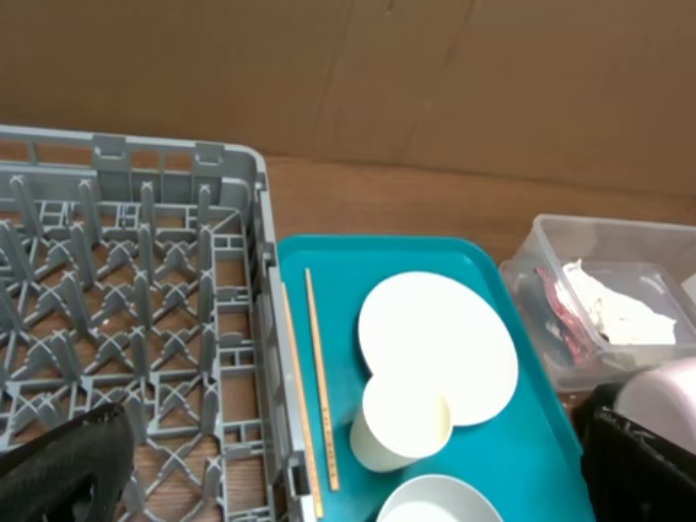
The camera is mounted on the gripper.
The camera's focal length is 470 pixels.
- Estimate depth: point (76, 251). In cm, please.
- 43.9 centimetres
- Which is closest to the camera between point (599, 364) and point (599, 80)?
- Point (599, 364)
- How far would I have to move to get from point (179, 196) to point (425, 351) in a straight line in cm?
- 32.6 centimetres
- By what amount is point (521, 81) deeper than point (179, 196) in cm?
- 10.7 centimetres
- If I'm looking through this camera, how far away is point (564, 160) in cm?
- 78.6 centimetres
